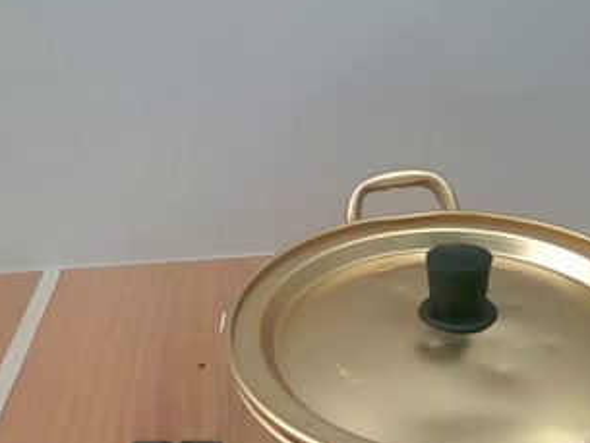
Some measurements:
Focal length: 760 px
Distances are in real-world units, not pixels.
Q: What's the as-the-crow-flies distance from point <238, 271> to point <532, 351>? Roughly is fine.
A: I get 10 inches.
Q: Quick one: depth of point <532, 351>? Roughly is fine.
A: About 10 inches.
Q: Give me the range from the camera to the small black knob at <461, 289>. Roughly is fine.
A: Looks like 10 inches.
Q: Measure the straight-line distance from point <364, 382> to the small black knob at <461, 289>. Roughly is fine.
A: Just about 2 inches.
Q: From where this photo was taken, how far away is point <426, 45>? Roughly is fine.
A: The camera is 17 inches from point <426, 45>.
